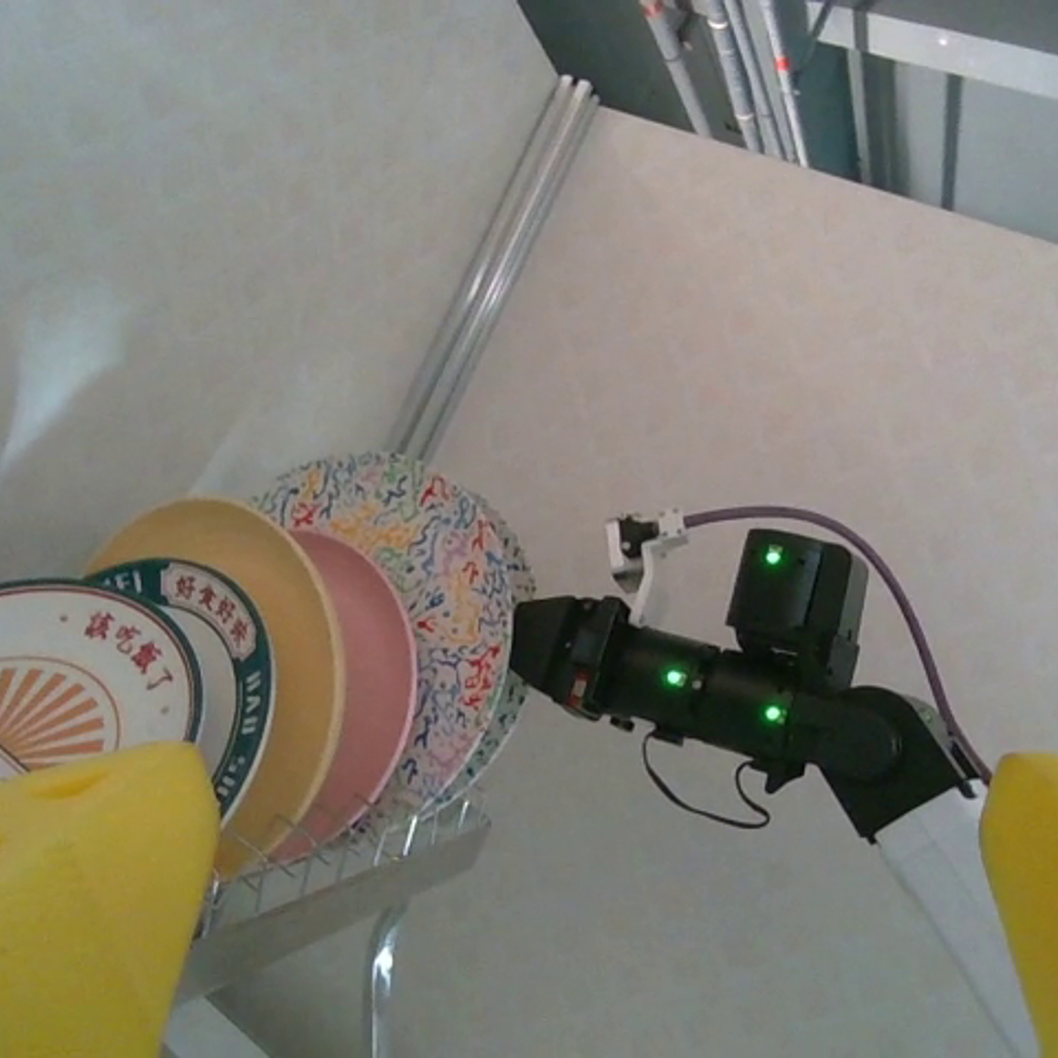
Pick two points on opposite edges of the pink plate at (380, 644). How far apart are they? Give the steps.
Physical size ~ 15.6 cm
Edge pixels: (343, 830), (356, 553)
Size in the image = sqrt((356 - 343)**2 + (830 - 553)**2) = 277 px
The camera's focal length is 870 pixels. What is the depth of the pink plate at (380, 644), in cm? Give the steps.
Depth = focal length * physical size / size in the image = 870 * 15.6 / 277 = 49.0 cm
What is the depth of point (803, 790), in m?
0.698
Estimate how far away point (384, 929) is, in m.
0.599
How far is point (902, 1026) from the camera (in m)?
0.650
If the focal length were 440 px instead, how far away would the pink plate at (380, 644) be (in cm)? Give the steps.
Depth = focal length * physical size / size in the image = 440 * 15.6 / 277 = 24.8 cm
